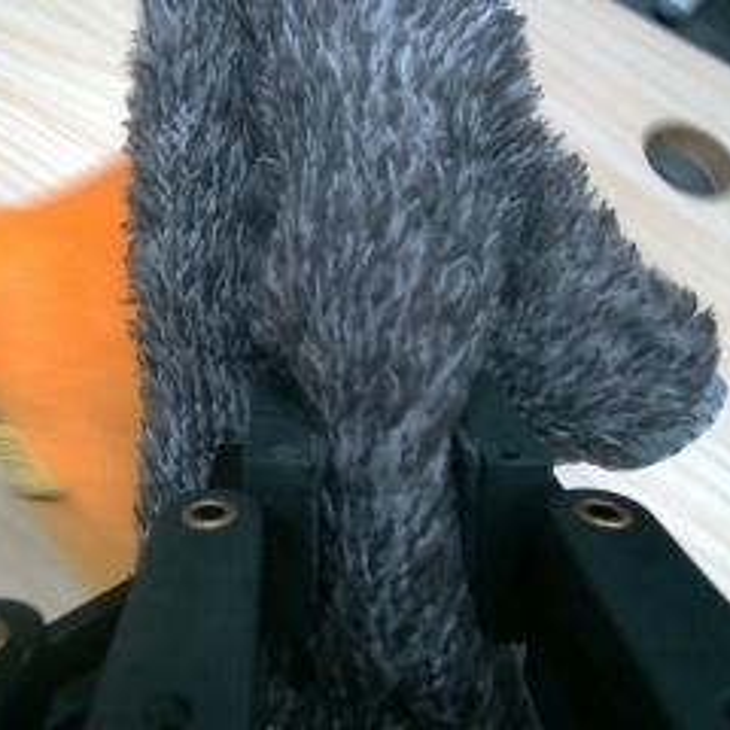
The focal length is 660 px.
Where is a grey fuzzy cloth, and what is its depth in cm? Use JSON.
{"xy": [378, 244], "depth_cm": 7.9}
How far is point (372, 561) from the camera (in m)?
0.08
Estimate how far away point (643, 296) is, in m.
0.10
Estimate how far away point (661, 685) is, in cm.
4.8
